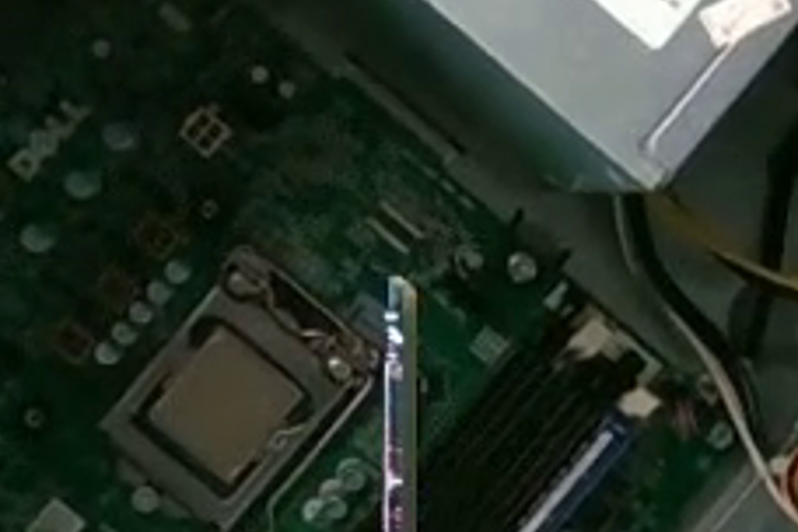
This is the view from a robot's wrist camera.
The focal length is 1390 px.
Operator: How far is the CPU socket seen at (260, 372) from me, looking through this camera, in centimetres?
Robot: I'd say 37.8 centimetres.
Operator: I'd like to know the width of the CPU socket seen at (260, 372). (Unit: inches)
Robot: Just about 2.6 inches.
